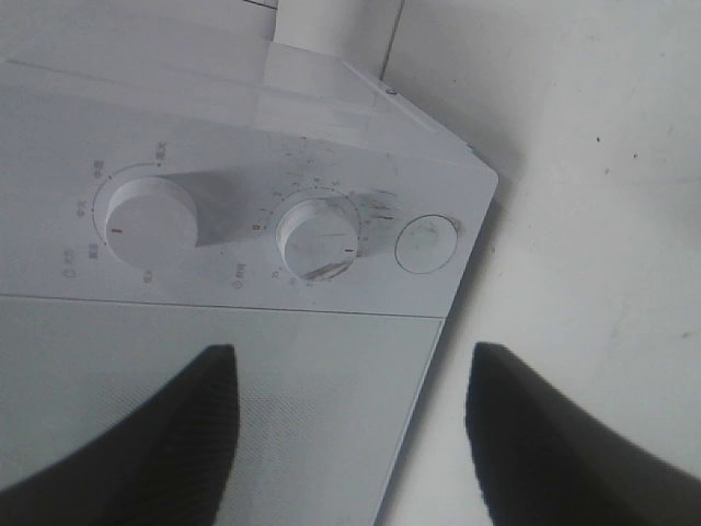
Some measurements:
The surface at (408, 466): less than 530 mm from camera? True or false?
true
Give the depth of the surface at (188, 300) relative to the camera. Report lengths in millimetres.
268 mm
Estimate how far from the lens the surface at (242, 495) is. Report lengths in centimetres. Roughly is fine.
34 cm
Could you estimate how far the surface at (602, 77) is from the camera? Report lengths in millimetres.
248 mm
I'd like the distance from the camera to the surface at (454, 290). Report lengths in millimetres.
308 mm
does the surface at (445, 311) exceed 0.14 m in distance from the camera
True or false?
true
